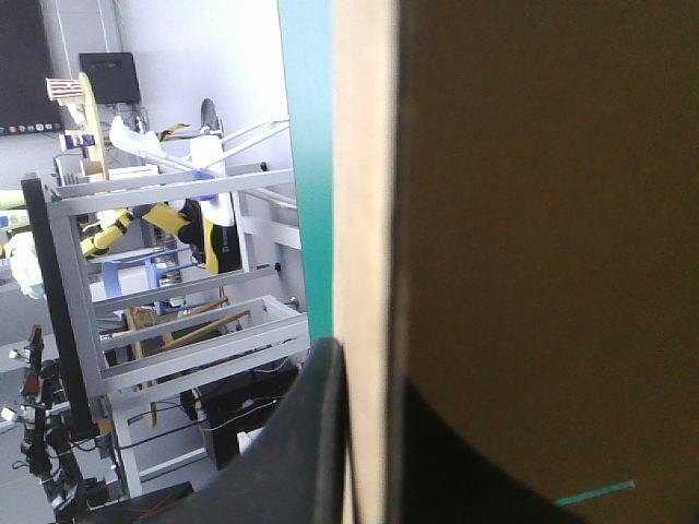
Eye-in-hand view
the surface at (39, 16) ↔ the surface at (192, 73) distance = 215cm
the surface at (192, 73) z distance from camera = 457cm
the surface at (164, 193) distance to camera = 244cm
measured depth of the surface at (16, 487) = 328cm
